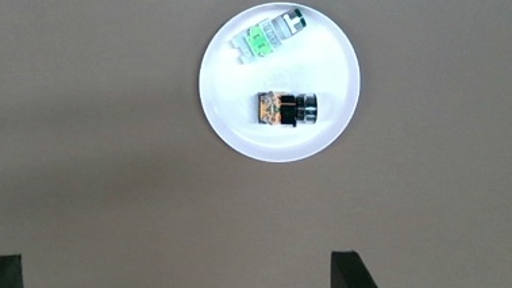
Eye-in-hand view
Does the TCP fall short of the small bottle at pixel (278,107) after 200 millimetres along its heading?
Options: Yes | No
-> Yes
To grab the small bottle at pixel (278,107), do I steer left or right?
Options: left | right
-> right
